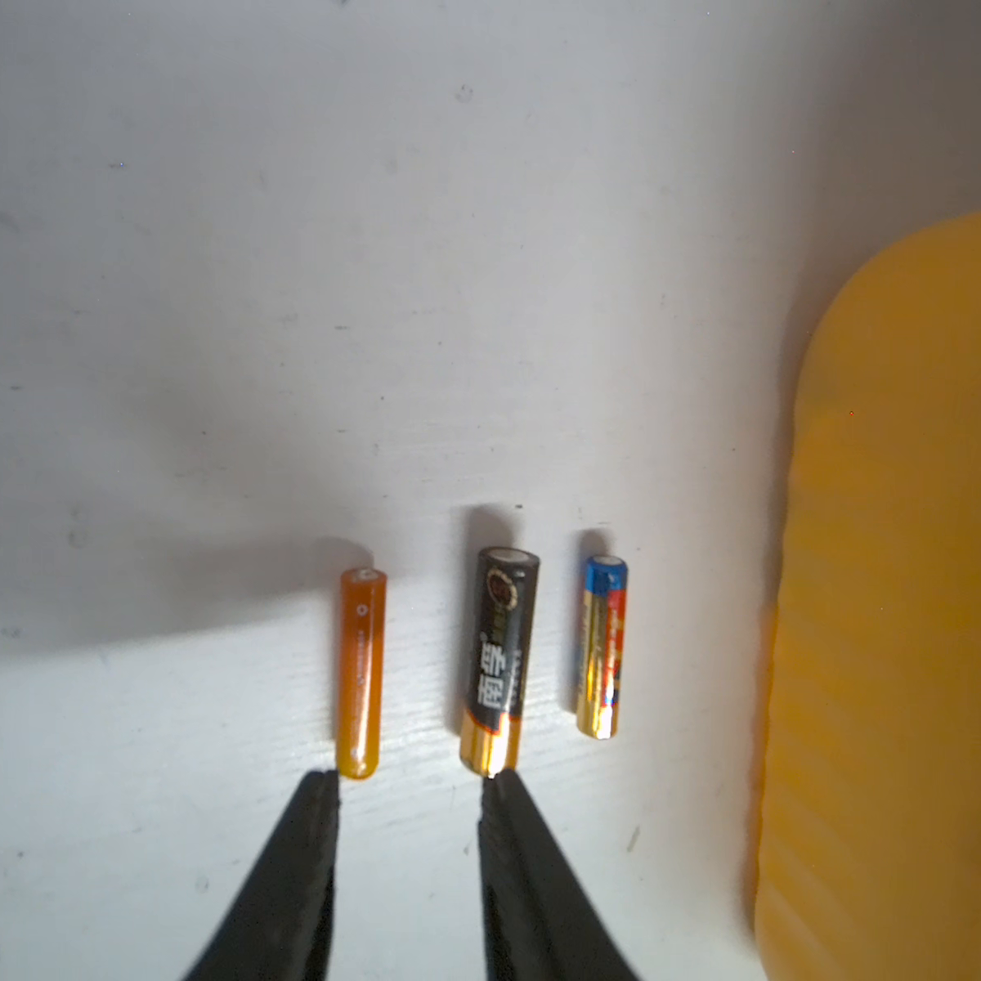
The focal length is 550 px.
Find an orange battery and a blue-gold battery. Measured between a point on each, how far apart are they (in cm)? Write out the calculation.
Orange battery: at (365, 584), depth: about 11.7 cm
Blue-gold battery: at (604, 570), depth: about 13.1 cm
Offset across the image: about 5.6 cm
Depth offset = 13.1 - 11.7 = 1.4 cm
Straight-line distance = sqrt(offset across the image^2 + depth offset^2) = sqrt(5.6^2 + 1.4^2) = 5.8 cm
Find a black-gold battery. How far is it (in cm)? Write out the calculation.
Position in the image: (506, 566)
Opposite edges: (484, 776), (509, 548)
Apparent span = sqrt((509 - 484)^2 + (776 - 548)^2) = 229 px
Physical span: about 5.1 cm
Depth = focal length * physical span / apparent span = 550 * 5.1 / 229 = 12.2 cm
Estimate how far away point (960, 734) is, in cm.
10.6
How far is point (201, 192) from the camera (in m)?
0.104
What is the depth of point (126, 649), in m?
0.115
